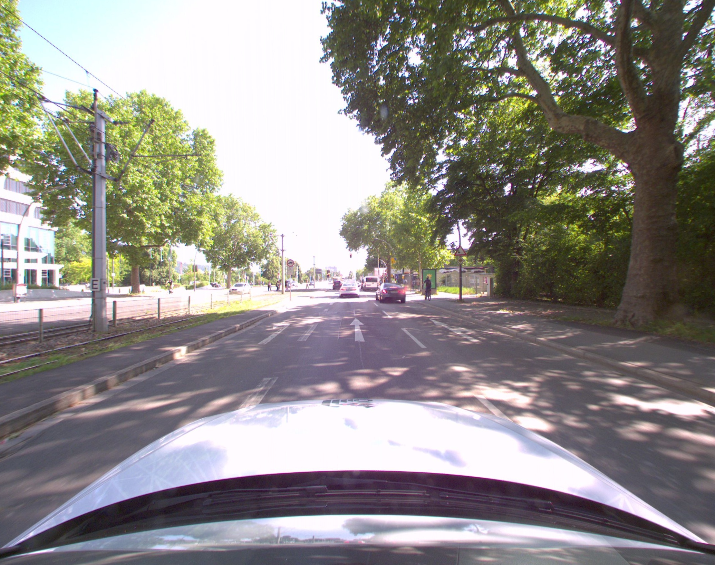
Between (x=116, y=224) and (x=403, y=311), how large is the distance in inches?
1064

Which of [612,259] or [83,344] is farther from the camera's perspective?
[612,259]

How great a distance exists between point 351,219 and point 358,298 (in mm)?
26012

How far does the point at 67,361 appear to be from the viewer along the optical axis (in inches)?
231

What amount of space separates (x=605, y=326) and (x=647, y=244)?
86.5 inches

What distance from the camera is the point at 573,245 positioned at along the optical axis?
15.2m

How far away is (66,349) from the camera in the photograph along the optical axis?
7217 mm

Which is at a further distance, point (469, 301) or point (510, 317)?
point (469, 301)

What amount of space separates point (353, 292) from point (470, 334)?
18.7 meters

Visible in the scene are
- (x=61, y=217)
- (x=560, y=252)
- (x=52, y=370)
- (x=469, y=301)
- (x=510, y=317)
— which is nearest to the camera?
(x=52, y=370)

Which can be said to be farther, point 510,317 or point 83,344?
point 510,317

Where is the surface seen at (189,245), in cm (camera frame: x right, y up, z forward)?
(-1749, 379, 3157)

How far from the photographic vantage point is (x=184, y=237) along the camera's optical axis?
3156 cm

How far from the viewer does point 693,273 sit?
12204 millimetres

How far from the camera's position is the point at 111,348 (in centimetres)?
720

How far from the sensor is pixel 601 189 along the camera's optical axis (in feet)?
42.5

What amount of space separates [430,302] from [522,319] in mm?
9503

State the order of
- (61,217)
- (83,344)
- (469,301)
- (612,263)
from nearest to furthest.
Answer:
(83,344), (612,263), (469,301), (61,217)

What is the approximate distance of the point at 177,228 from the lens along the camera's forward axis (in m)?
32.9

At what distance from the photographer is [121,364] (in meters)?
5.56

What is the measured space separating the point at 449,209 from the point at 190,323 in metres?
16.2

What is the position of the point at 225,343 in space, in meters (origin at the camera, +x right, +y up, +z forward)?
(-3.52, -1.59, 8.12)

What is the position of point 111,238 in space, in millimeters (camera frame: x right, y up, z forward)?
(-24187, 4297, 29525)
